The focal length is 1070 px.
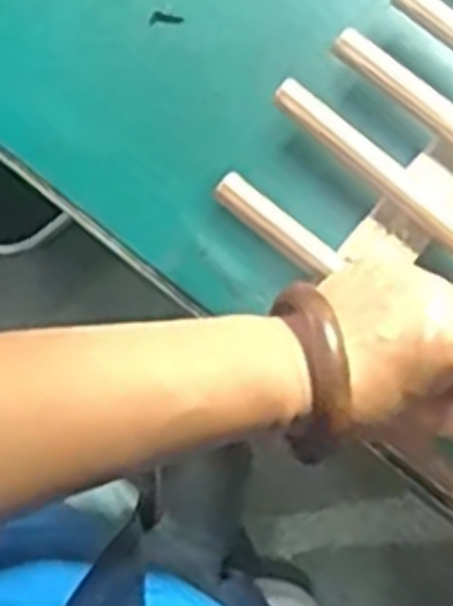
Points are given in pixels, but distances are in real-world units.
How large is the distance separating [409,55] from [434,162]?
0.09 meters

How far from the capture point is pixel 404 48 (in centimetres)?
59.6

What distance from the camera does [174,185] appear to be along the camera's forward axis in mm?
596

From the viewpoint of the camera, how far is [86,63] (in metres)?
0.61

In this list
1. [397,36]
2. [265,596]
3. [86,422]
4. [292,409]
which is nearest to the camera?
[86,422]

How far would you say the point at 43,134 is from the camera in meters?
0.60

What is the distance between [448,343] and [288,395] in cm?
7.1

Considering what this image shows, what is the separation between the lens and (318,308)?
47.1cm

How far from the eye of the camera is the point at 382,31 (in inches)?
23.50

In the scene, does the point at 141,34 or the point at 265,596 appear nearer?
the point at 141,34

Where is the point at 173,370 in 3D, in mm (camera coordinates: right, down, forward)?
(-21, 26, 433)

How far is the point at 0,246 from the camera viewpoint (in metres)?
1.38

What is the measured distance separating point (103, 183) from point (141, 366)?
194 mm

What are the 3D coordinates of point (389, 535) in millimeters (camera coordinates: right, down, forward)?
(204, 288, 1360)

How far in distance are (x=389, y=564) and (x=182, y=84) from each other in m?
0.91

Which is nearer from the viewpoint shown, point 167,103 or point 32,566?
point 32,566

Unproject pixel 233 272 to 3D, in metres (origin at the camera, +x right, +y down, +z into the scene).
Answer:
(0.004, -0.016, 0.580)

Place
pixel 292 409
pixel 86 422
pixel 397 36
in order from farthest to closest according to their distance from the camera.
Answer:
pixel 397 36 → pixel 292 409 → pixel 86 422

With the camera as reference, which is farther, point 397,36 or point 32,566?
point 397,36

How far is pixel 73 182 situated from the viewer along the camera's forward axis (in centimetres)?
59.8

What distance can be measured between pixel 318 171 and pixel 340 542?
871mm

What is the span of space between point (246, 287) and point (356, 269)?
9.3 centimetres

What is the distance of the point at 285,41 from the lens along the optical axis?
600 mm
